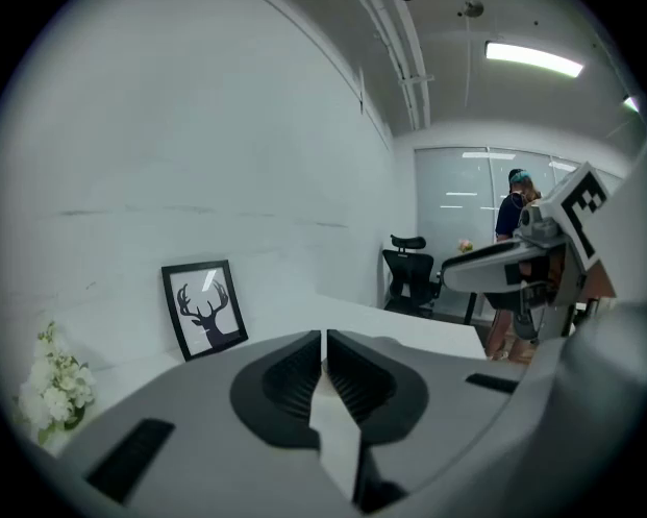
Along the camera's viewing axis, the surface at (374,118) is 1.254 meters out.
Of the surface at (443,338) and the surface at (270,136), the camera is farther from the surface at (270,136).
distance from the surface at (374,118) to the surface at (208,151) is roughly 1.743 meters
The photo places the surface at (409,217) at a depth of 2.098 meters.
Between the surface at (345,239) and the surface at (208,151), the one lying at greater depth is the surface at (345,239).
